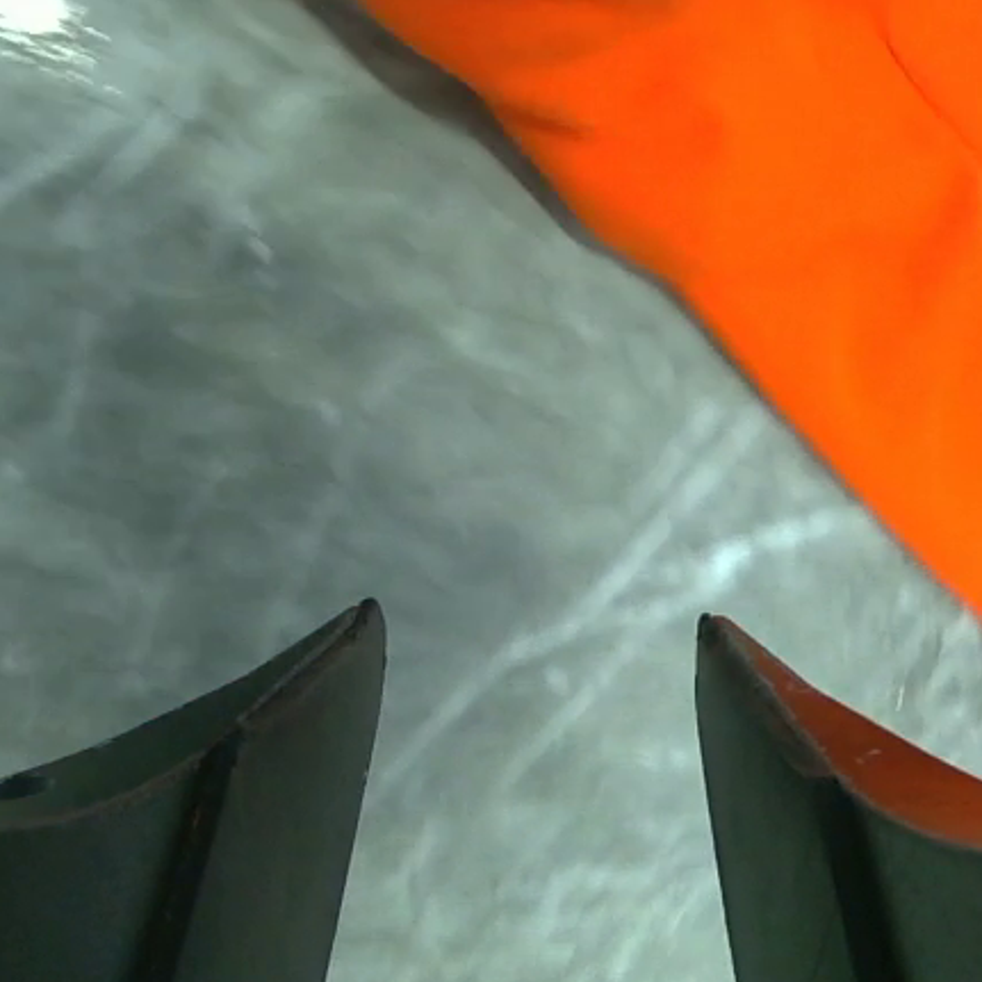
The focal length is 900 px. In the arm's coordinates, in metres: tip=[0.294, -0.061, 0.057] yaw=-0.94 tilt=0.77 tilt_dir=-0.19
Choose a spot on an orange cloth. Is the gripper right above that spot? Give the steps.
Orange cloth: pixel (978, 213)
Going straight down, the gripper lands at: (418, 542)
Gap right in the image ≈ 0.152 m
Gap up in the image ≈ 0.062 m
Image right, in the arm's axes = (cos(yaw), sin(yaw)) = (cos(-0.94), sin(-0.94)) = (0.590, -0.808)
Image up, in the arm's axes = (-sin(yaw), cos(yaw)) = (0.808, 0.590)
Move = gap right × image right + gap up × image up = 0.152 × (0.590, -0.808) + 0.062 × (0.808, 0.590) = (0.140, -0.086) m
New position = tip + move = (0.294, -0.061) + (0.140, -0.086) = (0.434, -0.147) m
Length of the move = √(0.140² + (-0.086)²) = 0.164 m
Lined up (within 0.02 m)? 0.164 ≥ 0.02, so no
